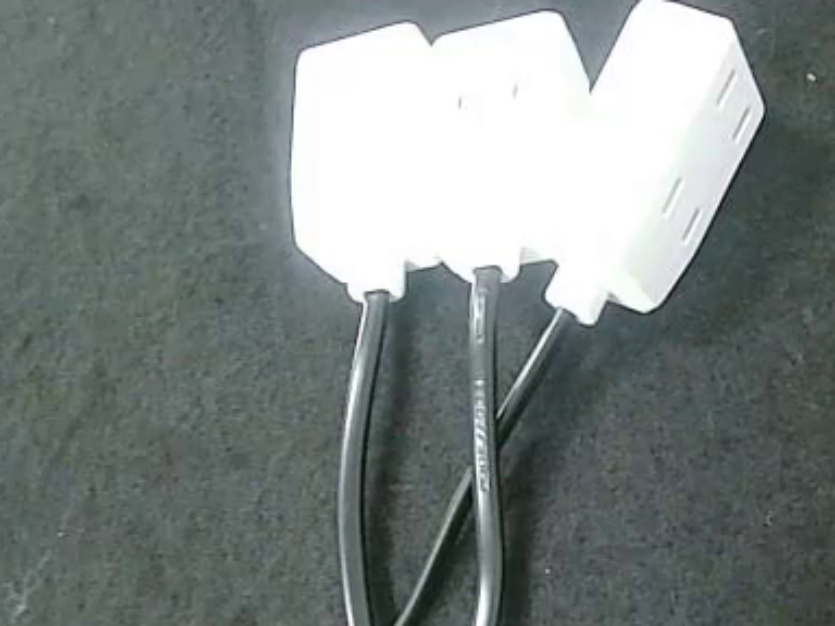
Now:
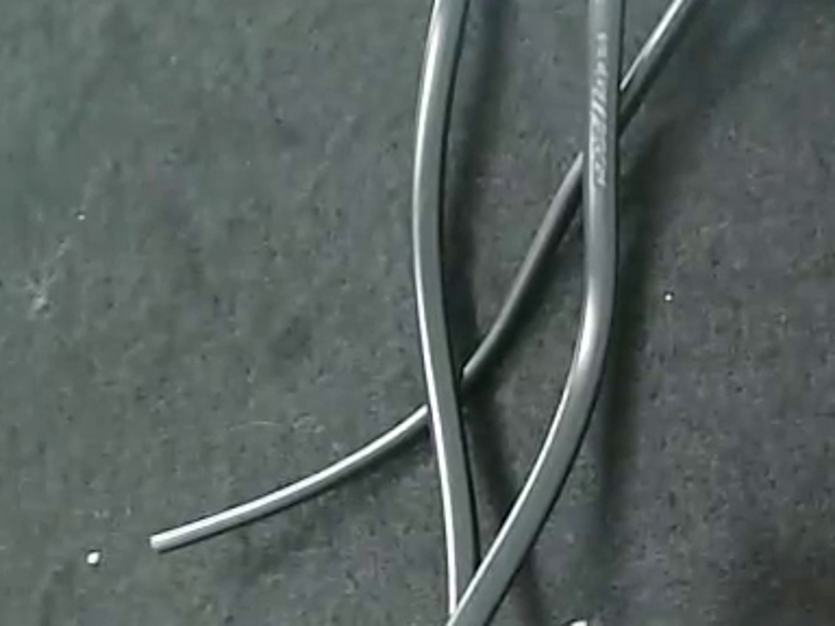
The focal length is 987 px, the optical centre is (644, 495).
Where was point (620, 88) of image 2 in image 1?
[501, 411]
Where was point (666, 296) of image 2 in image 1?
[545, 570]
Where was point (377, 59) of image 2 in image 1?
[310, 398]
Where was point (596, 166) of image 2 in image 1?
[484, 472]
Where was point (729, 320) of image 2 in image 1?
[597, 585]
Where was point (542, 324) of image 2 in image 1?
[447, 599]
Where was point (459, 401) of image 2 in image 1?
out of view
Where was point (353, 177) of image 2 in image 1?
[291, 489]
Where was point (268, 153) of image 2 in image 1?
[221, 474]
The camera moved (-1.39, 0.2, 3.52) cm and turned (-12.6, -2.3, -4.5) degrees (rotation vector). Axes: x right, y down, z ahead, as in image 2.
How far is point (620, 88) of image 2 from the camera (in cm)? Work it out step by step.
Same point in image 1: (501, 411)
Lens distortion: small
Without the rotation = (501, 411) rotated by (12.6, 2.3, 4.5) degrees = (552, 176)
Disparity in y = 176 - 88 = 88 px
Pixels from centre = 176 - 495 = -319 px
Depth = (focal length * move down - pixels from centre * move ahead) / disparity = (987 * 0.2 - (-319) * 3.52) / 88 = (197.4 - (-1122.88)) / 88 = 1320.28 / 88 = 15.0 cm
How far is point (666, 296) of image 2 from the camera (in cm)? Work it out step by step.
Same point in image 1: (545, 570)
Lens distortion: small
Without the rotation = (545, 570) rotated by (12.6, 2.3, 4.5) degrees = (587, 346)
Disparity in x = 587 - 666 = -79 px
Pixels from centre = 587 - 644 = -57 px
Depth = (focal length * move right - pixels from centre * move ahead) / disparity = (987 * (-1.39) - (-57) * 3.52) / (-79) = (-1371.93 - (-200.64)) / (-79) = -1171.29 / (-79) = 14.8 cm
